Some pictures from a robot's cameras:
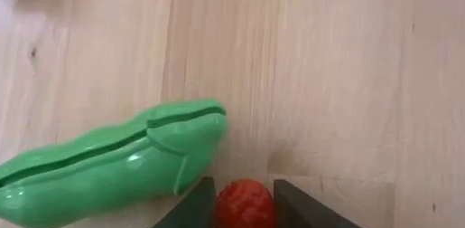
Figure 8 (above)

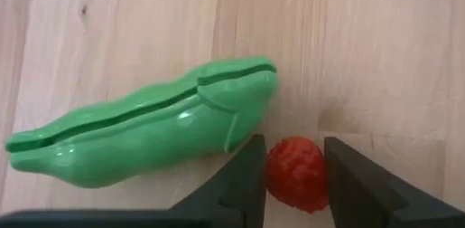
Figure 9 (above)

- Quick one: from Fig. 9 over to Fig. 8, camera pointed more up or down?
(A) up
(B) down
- (A)
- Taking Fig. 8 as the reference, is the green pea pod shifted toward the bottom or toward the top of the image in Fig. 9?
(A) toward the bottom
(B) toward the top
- (B)
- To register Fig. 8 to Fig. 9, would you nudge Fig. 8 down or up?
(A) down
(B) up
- (B)
